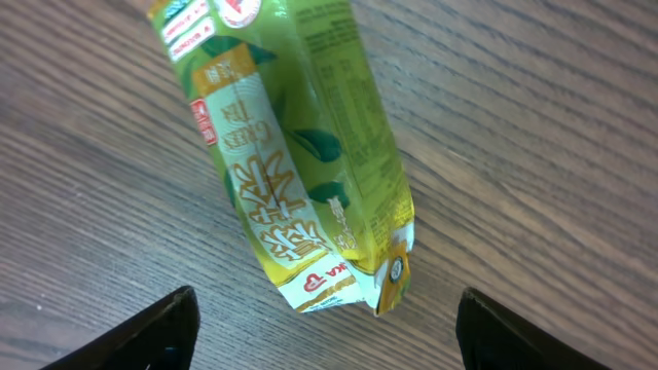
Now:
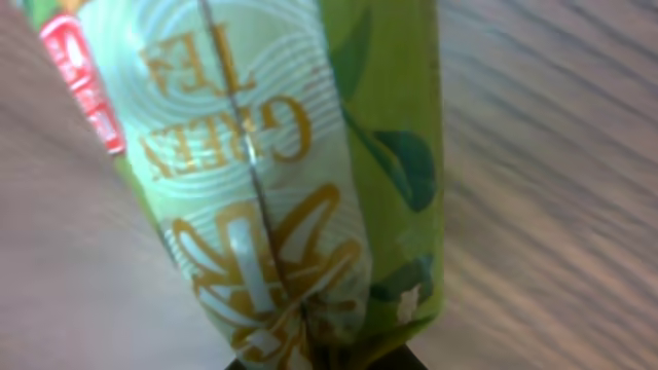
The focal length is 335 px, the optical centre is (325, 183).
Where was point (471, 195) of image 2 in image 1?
[432, 173]
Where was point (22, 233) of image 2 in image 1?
[72, 249]
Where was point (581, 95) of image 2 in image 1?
[491, 98]
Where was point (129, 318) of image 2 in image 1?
hidden
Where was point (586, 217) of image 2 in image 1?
[509, 179]
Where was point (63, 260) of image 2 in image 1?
[109, 269]
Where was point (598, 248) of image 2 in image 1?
[521, 200]
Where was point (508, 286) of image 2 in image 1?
[467, 238]
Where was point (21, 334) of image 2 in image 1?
[62, 348]
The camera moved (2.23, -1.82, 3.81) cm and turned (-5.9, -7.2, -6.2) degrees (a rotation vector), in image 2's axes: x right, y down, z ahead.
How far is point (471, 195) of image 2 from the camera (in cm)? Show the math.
In image 1: (432, 173)
Lens distortion: small
Without the rotation = (432, 173) rotated by (5.9, 7.2, 6.2) degrees = (484, 152)
Disparity in y = 152 - 195 = -43 px
Pixels from centre = 152 - 183 = -31 px
Depth = (focal length * move down - pixels from centre * move ahead) / disparity = (335 * (-1.82) - (-31) * 3.81) / (-43) = (-609.7 - (-118.11)) / (-43) = -491.59 / (-43) = 11.4 cm
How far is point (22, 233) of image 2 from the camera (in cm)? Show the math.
In image 1: (72, 249)
Lens distortion: small
Without the rotation = (72, 249) rotated by (5.9, 7.2, 6.2) degrees = (132, 187)
Disparity in x = 132 - 22 = 110 px
Pixels from centre = 132 - 325 = -193 px
Depth = (focal length * move right - pixels from centre * move ahead) / disparity = (335 * 2.23 - (-193) * 3.81) / 110 = (747.05 - (-735.33)) / 110 = 1482.38 / 110 = 13.5 cm
